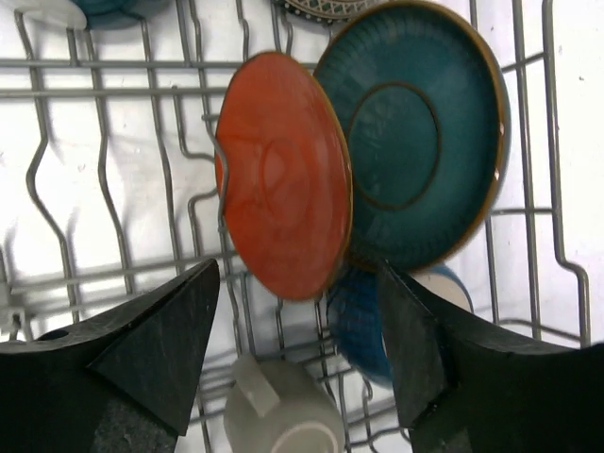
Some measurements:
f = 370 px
Q1. Poking the teal plate at <411, 82> so it moves away from the image's vertical centre line: right or left side?
[A] left
[B] right
A1. A

Q2. Is the teal plate at <411, 82>'s pixel x-coordinate greater than half the image width?
[A] yes
[B] no
A2. A

